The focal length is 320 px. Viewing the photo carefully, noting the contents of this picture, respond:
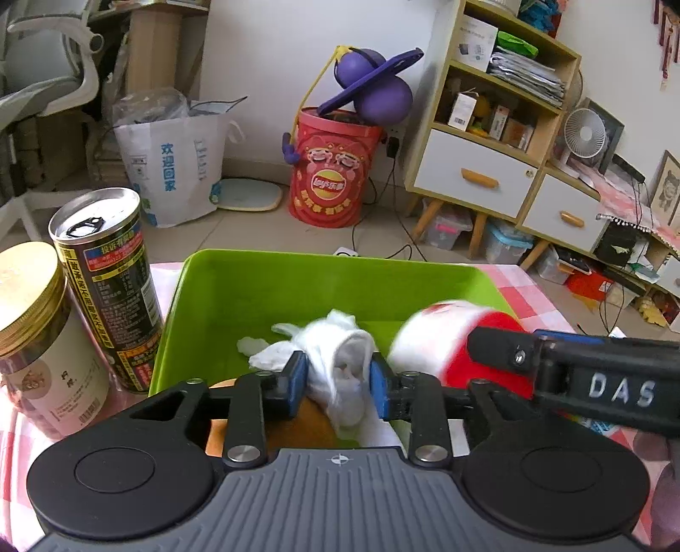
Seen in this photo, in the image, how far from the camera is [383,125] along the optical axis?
2.719 feet

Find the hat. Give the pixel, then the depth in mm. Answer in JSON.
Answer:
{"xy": [451, 343], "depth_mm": 151}

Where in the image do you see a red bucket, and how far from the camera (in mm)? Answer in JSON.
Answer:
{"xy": [330, 169], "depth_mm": 883}

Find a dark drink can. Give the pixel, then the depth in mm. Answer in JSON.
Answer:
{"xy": [106, 281], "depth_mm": 126}

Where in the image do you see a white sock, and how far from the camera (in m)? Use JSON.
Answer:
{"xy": [341, 365], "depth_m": 0.138}

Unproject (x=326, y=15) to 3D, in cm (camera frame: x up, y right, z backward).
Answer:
(88.8, -4.1, -75.8)

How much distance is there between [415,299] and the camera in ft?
0.91

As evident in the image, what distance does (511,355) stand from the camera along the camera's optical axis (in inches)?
4.56

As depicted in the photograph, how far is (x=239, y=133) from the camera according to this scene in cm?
94.1

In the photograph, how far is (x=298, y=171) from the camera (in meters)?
0.94

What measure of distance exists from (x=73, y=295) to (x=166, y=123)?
786mm

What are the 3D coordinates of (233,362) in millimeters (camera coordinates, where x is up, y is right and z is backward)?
(-57, -78, -223)

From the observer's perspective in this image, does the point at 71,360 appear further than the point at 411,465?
Yes

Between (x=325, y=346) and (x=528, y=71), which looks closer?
(x=325, y=346)

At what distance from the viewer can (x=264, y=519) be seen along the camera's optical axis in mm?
41

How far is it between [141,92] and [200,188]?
376mm

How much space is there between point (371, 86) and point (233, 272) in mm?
749

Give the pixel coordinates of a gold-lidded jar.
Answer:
(38, 349)

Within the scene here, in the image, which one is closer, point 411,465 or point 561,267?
point 411,465

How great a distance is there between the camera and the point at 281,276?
23.6 cm

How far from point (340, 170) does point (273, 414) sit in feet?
2.88

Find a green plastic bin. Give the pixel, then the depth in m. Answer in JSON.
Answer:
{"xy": [273, 293], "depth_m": 0.243}

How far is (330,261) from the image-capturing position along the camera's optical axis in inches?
9.31
